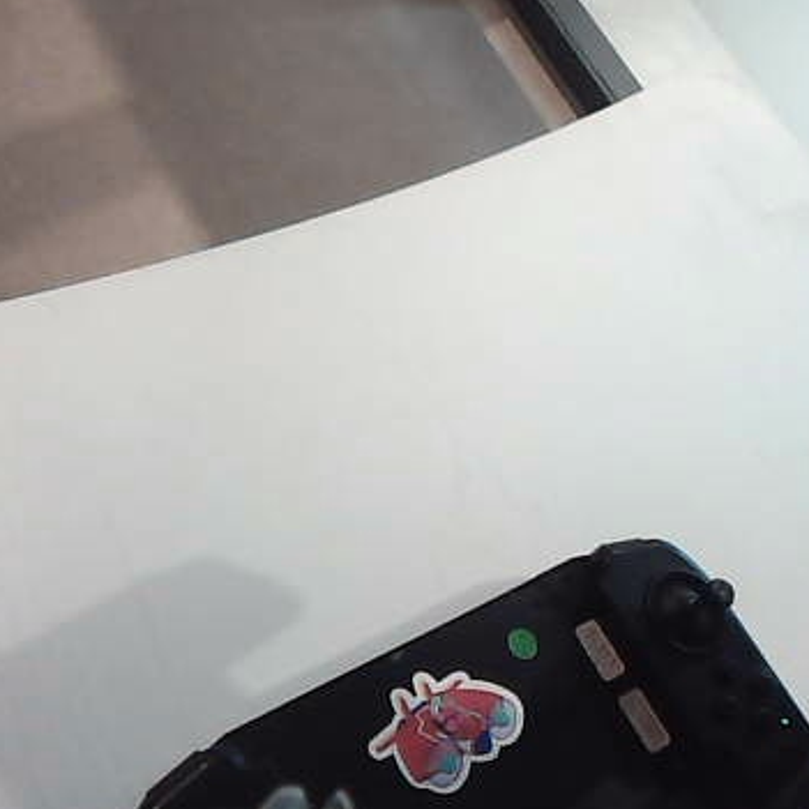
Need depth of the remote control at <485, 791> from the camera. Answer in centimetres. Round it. 31 cm
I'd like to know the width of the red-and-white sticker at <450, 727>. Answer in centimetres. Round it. 3 cm
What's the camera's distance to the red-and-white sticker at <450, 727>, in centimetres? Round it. 31 cm
